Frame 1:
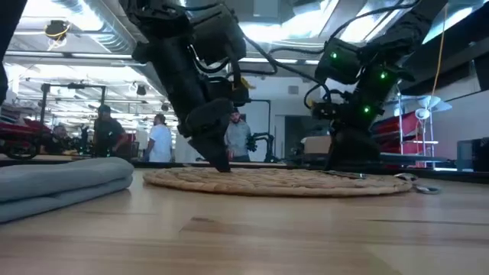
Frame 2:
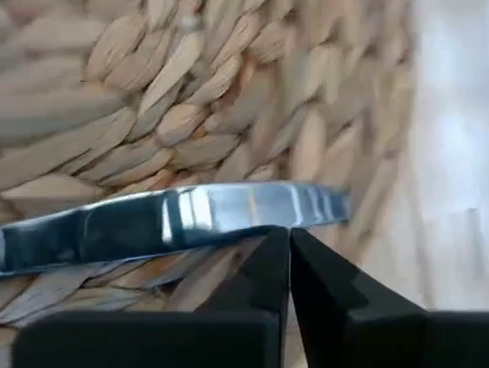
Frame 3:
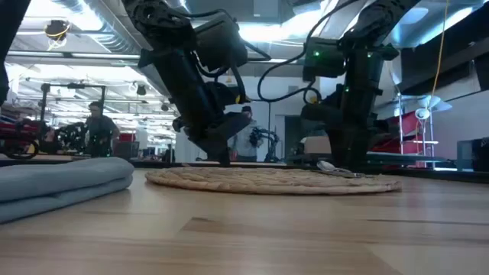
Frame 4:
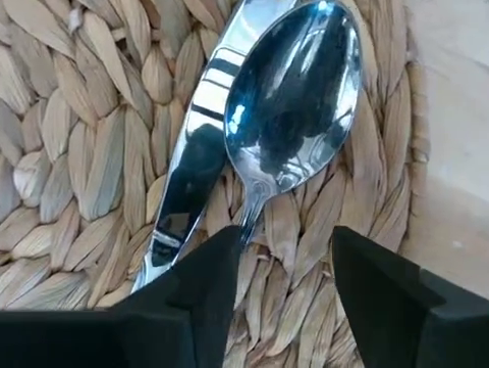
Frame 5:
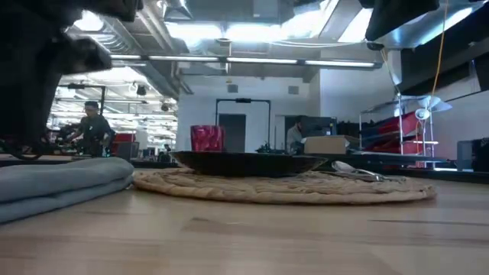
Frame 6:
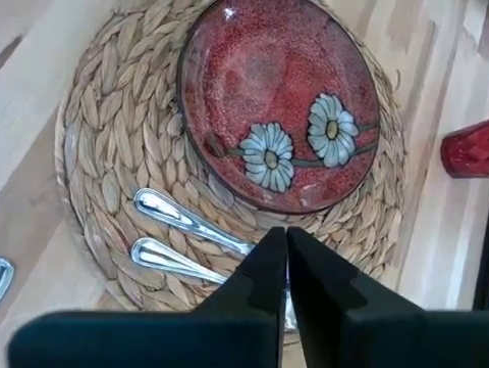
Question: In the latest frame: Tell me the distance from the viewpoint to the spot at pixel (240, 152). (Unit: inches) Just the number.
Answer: 11.5

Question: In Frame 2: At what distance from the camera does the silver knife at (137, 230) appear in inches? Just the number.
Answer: 3.9

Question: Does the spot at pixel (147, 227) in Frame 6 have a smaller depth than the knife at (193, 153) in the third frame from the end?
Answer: Nope

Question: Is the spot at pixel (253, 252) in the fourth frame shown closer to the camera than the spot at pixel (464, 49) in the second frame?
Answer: Yep

